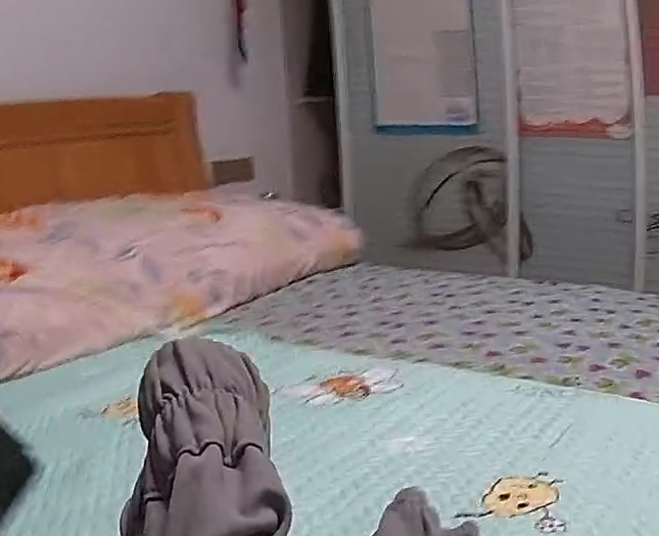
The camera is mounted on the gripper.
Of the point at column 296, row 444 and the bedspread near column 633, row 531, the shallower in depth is the bedspread near column 633, row 531.
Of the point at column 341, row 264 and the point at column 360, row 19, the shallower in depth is the point at column 341, row 264.
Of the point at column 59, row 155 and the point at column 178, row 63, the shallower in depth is the point at column 59, row 155.
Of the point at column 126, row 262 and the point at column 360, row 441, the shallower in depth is the point at column 360, row 441.
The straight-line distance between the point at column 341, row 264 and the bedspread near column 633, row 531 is one hundred thirty-eight centimetres.
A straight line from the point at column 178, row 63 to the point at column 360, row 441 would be one hundred eighty-five centimetres long.
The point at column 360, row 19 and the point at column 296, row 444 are two hundred twenty-two centimetres apart.
